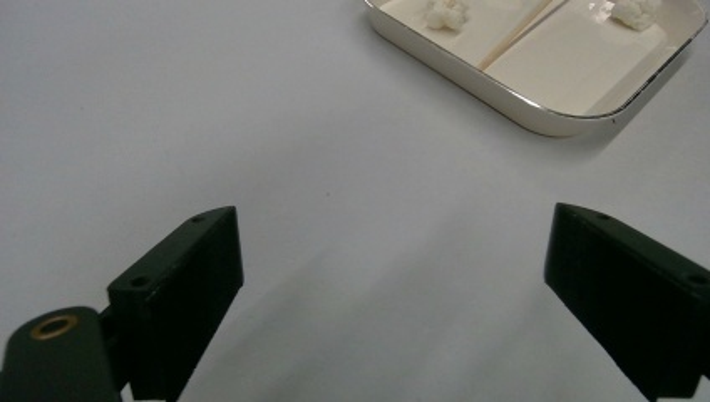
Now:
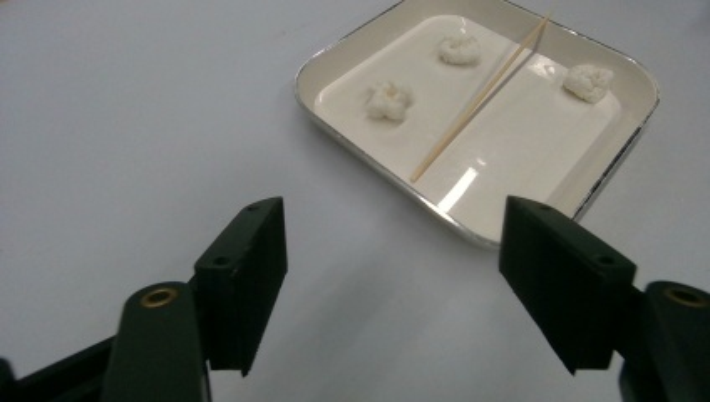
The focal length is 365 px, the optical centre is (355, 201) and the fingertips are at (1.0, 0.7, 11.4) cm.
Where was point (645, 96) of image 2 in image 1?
[687, 25]
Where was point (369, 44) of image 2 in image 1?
out of view
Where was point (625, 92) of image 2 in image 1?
[670, 22]
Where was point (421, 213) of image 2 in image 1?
[493, 113]
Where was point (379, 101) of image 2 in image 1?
[439, 9]
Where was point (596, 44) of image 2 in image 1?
out of view
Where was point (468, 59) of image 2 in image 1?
out of view
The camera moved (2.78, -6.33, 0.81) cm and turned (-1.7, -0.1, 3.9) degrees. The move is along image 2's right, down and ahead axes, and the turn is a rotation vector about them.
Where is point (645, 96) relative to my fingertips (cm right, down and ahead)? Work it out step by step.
Match in image 1: (687, 25)
Lens distortion: small
Corrected for the turn = (687, 25) rotated by (1.7, 0.1, -3.9) degrees = (680, -12)
Shift in y = -12 − 96 = -108 px
Pixels from centre = -12 − 201 = -213 px
Depth = (focal length × move down − pixels from centre × move ahead) ÷ shift = (365 × (-6.33) − (-213) × 0.81) ÷ (-108) = (-2310.45 − (-172.53)) ÷ (-108) = -2137.92 ÷ (-108) = 19.8 cm
Right of the camera ≈ 15.9 cm
Down from the camera ≈ -5.8 cm
Offset = (right, down, depth) − fingertips = (15.9, -5.8, 19.8) − (1.0, 0.7, 11.4) = (14.9, -6.5, 8.4) cm
Between the fingers? no
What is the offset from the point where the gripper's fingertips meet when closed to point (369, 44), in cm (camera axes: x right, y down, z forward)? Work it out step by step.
Match in image 1: out of view, so can't triangulate
Estimated depth ≈ 21.9 cm
Right of the camera = (x − centre x) × depth ÷ focal length = (369 − 355) × 21.9 ÷ 365 = 0.8 cm
Down from the camera = (y − centre y) × depth ÷ focal length = (44 − 201) × 21.9 ÷ 365 = -9.4 cm
Offset = (right, down, depth) − fingertips = (0.8, -9.4, 21.9) − (1.0, 0.7, 11.4) = (-0.2, -10.1, 10.5) cm
Between the fingers? no
